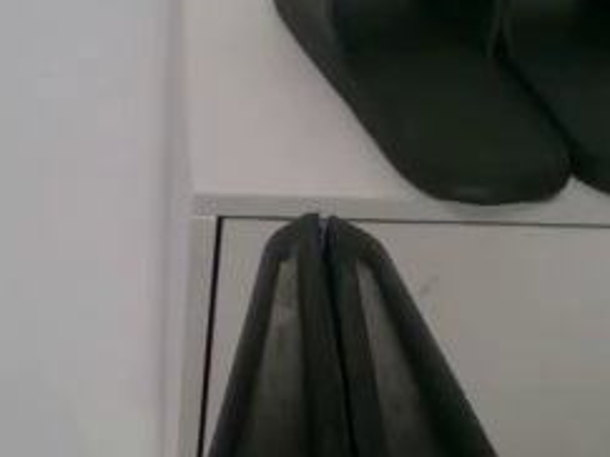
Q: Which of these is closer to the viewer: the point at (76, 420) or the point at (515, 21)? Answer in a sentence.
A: Between the point at (76, 420) and the point at (515, 21), the one that comes first in depth is the point at (515, 21).
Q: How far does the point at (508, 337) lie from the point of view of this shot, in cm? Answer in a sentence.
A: The point at (508, 337) sits 35.7 centimetres from the camera.
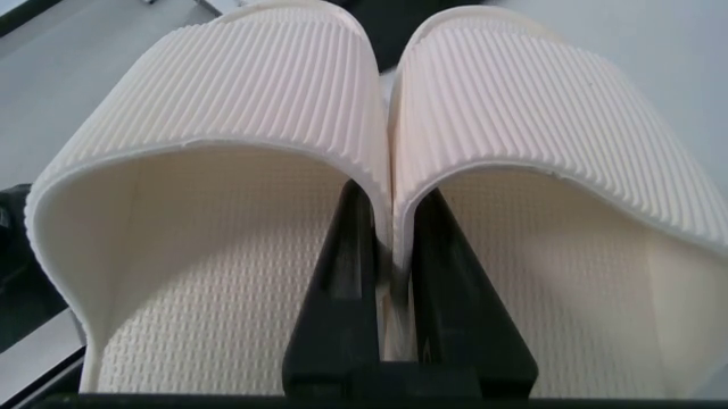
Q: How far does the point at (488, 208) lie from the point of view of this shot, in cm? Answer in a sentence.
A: The point at (488, 208) sits 13.1 centimetres from the camera.
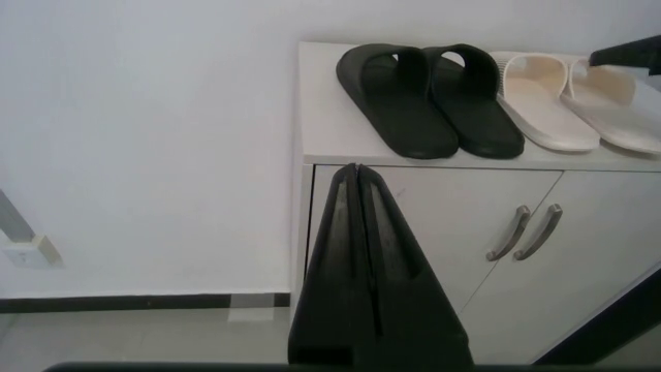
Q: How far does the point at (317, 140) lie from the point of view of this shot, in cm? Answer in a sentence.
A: The point at (317, 140) sits 29.4 centimetres from the camera.
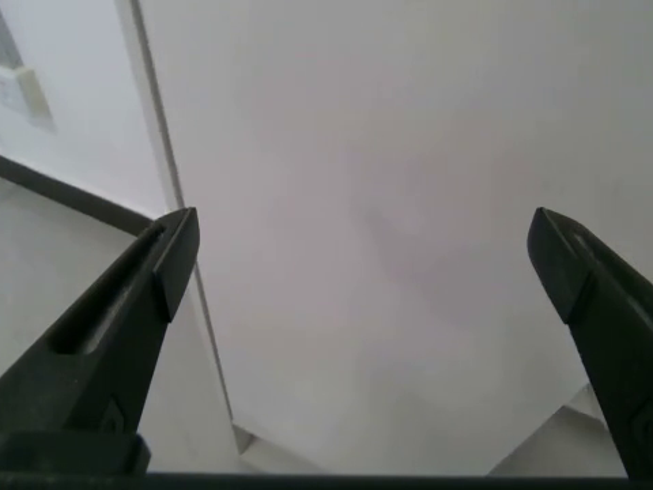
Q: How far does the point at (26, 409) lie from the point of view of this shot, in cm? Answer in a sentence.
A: The point at (26, 409) sits 6.5 centimetres from the camera.
